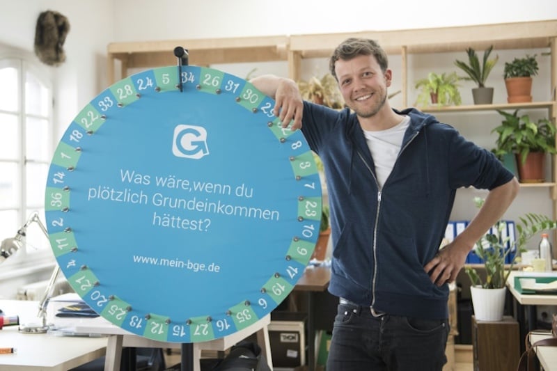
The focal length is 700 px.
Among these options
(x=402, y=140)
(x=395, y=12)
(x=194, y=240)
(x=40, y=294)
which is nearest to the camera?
(x=194, y=240)

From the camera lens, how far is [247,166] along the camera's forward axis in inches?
52.1

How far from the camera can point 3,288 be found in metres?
4.89

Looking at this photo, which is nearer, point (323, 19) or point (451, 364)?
point (451, 364)

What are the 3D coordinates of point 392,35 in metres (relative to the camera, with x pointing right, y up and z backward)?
(0.92, 1.21, -5.66)

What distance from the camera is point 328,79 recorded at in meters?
5.84

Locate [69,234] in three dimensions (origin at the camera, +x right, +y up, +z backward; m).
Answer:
(-0.40, -0.09, -1.35)

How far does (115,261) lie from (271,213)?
0.32 m

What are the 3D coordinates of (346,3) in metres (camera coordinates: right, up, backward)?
(0.60, 1.61, -6.23)

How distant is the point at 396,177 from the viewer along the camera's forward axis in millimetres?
1908

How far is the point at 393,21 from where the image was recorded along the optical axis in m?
6.12

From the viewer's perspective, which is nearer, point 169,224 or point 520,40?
point 169,224

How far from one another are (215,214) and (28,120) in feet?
14.9

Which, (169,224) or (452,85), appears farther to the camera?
(452,85)

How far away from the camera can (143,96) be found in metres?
1.36

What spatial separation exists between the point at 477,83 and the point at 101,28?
3363mm

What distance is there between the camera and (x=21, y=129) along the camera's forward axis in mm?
5270

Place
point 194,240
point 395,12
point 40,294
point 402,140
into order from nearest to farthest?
point 194,240, point 402,140, point 40,294, point 395,12

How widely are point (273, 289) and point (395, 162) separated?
29.3 inches

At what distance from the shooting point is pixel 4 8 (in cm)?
496

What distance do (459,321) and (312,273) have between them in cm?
137

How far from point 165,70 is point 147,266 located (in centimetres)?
38

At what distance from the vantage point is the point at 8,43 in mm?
5051
